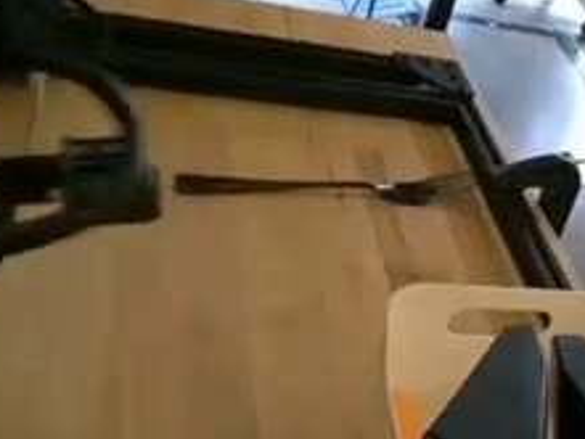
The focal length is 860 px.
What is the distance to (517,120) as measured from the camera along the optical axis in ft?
8.71

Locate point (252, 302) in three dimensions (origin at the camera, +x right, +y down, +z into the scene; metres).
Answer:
(-0.020, 0.047, 0.500)

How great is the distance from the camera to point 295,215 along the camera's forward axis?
573 millimetres

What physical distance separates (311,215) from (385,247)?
0.05 m

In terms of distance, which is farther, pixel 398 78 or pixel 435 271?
pixel 398 78

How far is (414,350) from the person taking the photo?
41.0 cm

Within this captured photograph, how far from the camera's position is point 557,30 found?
3.34m

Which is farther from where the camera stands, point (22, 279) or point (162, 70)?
point (162, 70)

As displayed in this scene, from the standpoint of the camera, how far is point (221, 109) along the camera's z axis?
661mm

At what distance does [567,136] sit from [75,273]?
238.3 cm

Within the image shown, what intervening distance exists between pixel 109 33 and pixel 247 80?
10.7 centimetres

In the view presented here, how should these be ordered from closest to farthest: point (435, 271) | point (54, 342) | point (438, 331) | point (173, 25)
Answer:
1. point (438, 331)
2. point (54, 342)
3. point (435, 271)
4. point (173, 25)

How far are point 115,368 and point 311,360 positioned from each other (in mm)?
98

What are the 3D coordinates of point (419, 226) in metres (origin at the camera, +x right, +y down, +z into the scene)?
(0.089, 0.005, 0.589)

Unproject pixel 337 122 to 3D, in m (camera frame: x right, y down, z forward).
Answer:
(0.037, -0.075, 0.675)

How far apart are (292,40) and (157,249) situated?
0.939 feet

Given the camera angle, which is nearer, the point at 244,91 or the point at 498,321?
the point at 498,321

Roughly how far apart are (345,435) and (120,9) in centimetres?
43.7

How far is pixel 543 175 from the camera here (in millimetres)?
622

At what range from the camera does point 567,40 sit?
3270 mm

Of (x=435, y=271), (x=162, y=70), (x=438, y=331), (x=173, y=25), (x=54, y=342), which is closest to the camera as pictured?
(x=438, y=331)

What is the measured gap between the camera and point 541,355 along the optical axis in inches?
3.56

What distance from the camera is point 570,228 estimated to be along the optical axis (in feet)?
7.37
